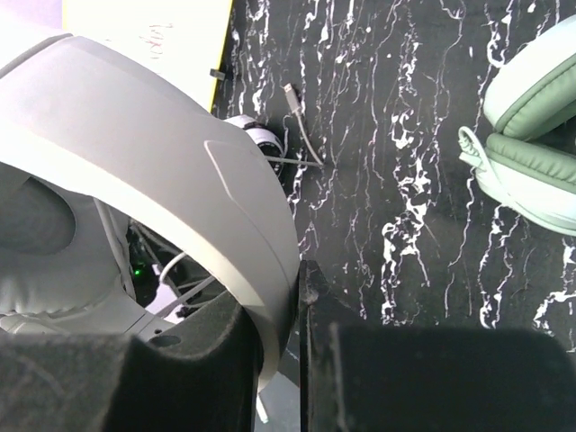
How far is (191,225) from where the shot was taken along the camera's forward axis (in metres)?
0.083

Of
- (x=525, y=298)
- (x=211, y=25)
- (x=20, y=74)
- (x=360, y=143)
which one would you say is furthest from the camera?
(x=211, y=25)

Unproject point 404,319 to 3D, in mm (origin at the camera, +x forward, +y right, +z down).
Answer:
(481, 146, 129)

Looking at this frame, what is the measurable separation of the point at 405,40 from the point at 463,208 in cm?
20.0

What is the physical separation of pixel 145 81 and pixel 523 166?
260 mm

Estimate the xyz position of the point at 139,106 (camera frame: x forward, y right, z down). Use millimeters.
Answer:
(85, -32, -23)

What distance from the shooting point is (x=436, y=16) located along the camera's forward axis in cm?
40.5

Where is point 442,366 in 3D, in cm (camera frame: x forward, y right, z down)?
(3.1, 1.3, 1.2)

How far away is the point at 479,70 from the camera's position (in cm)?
37.5

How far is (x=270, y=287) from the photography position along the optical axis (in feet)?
0.329

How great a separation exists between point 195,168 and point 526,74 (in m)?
0.262

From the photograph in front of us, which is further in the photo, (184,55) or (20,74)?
(184,55)

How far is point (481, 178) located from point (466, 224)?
4.58 inches

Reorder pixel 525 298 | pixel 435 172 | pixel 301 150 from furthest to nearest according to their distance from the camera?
pixel 301 150, pixel 435 172, pixel 525 298

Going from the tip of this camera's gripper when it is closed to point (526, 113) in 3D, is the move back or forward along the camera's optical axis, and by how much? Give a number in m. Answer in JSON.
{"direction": "forward", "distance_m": 0.111}

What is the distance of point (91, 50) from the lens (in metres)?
0.087

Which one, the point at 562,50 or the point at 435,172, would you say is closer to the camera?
the point at 562,50

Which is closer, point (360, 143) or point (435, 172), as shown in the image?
point (435, 172)

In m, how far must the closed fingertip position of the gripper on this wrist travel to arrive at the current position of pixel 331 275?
0.445

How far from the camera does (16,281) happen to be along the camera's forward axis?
0.169 meters

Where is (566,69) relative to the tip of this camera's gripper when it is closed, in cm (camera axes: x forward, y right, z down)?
(9.0, 17.9, -11.2)

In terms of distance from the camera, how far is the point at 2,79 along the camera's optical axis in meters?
0.074

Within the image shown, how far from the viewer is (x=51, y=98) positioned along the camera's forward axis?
7.5 cm

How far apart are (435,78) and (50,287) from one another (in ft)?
1.305

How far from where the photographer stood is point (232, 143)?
0.102 meters

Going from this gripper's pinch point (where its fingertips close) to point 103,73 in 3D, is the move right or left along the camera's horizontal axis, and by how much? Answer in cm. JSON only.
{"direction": "left", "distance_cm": 3.7}
